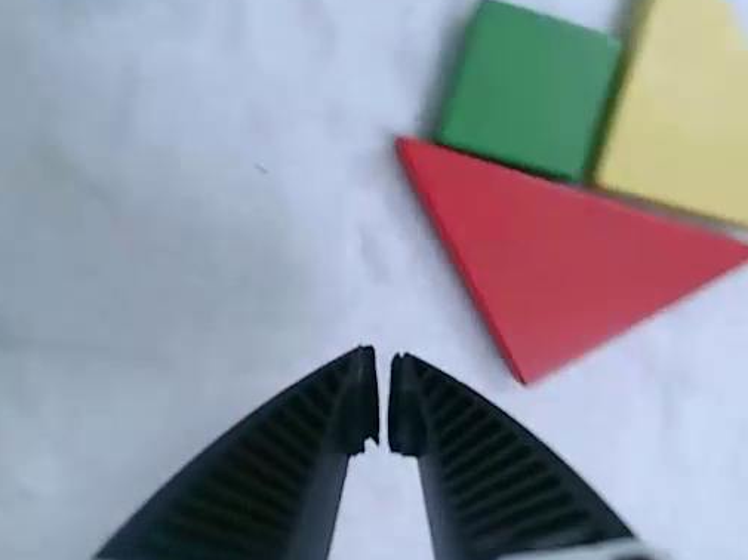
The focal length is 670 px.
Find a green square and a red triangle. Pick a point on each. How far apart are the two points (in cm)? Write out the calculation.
Green square: pixel (532, 88), depth ≈ 16.2 cm
Red triangle: pixel (566, 260), depth ≈ 15.9 cm
Gap in the image plane ≈ 4.2 cm
Depth gap = 16.2 − 15.9 = 0.3 cm
Total distance = √(gap in the image plane² + depth gap²) = √(4.2² + 0.3²) = 4.2 cm
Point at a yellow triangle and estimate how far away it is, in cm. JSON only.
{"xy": [707, 126], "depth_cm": 16.3}
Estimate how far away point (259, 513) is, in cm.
8.9
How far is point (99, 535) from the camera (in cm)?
15.8
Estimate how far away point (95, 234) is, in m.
0.157
